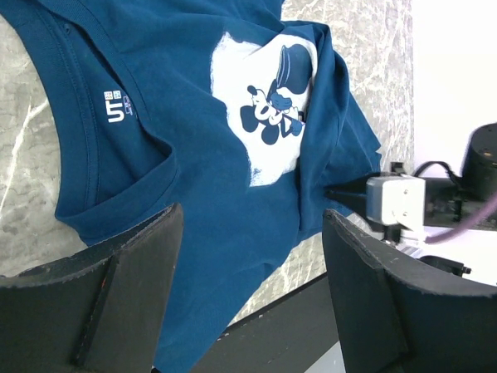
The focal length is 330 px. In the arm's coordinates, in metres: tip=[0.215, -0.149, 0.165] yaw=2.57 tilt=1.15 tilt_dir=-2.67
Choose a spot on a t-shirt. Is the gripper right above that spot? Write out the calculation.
T-shirt: pixel (209, 105)
Where the gripper would land: (127, 202)
Error right in the picture ≈ 0.080 m
Error up in the picture ≈ 0.086 m
Picture right, in the arm's axes = (cos(yaw), sin(yaw)) = (cos(2.57), sin(2.57)) = (-0.841, 0.541)
Picture up, in the arm's axes = (-sin(yaw), cos(yaw)) = (-0.541, -0.841)
Move = error right × picture right + error up × picture up = 0.080 × (-0.841, 0.541) + 0.086 × (-0.541, -0.841) = (-0.114, -0.029) m
Target = tip + move = (0.215, -0.149) + (-0.114, -0.029) = (0.101, -0.178) m
Length of the move = √((-0.114)² + (-0.029)²) = 0.118 m
Lined up (within 0.02 m)? 0.118 ≥ 0.02, so no
